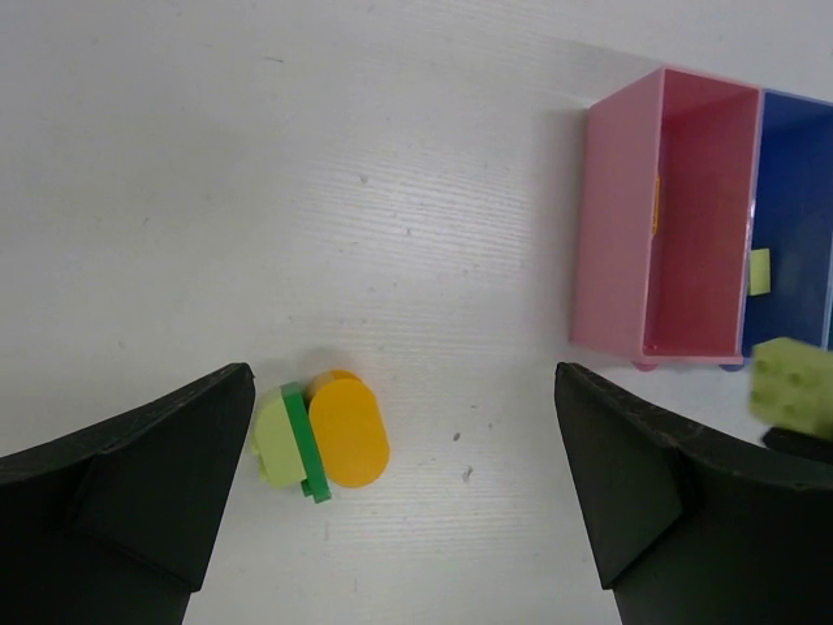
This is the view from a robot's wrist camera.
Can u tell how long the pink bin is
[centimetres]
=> 16.8 cm.
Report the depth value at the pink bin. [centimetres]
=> 36.3 cm.
